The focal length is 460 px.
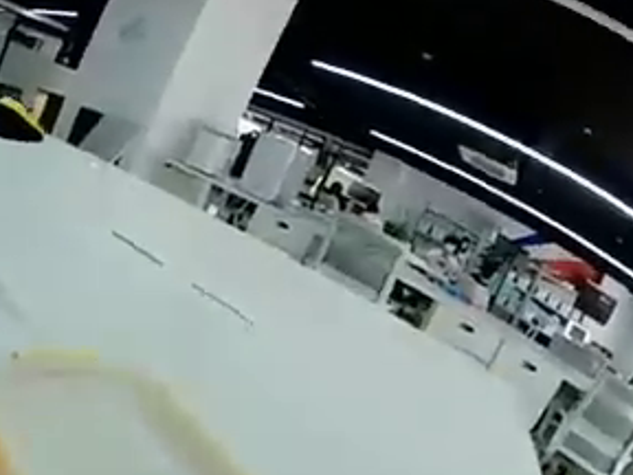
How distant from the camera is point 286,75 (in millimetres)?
5848

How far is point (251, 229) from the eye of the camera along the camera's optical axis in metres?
2.763

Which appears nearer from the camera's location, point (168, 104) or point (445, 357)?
point (445, 357)

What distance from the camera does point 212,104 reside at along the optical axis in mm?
3509

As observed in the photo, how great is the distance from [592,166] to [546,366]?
9.821 ft

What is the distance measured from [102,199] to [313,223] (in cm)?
185.0

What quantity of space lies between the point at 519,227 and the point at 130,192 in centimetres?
535.4

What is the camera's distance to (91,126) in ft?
9.506

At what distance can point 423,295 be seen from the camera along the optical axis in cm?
270.5

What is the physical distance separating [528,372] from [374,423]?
2077mm

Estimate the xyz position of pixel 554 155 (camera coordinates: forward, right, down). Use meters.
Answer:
(4.551, 2.624, -0.956)

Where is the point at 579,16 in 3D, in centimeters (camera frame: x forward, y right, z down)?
(238.3, 173.3, -144.4)

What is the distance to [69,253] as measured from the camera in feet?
1.695

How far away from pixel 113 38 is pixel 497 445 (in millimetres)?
3816

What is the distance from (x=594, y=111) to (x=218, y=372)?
4010mm

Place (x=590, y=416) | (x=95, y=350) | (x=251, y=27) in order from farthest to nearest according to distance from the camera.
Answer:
(x=251, y=27)
(x=590, y=416)
(x=95, y=350)

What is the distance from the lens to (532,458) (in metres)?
0.605

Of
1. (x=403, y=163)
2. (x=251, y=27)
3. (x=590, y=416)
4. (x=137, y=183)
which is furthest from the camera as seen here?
(x=403, y=163)

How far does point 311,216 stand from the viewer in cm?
276.6

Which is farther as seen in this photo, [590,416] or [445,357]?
[590,416]

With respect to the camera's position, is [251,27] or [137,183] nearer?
[137,183]

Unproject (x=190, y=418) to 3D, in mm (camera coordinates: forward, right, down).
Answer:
(315, -91, 134)

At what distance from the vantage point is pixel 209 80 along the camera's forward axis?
11.115 feet
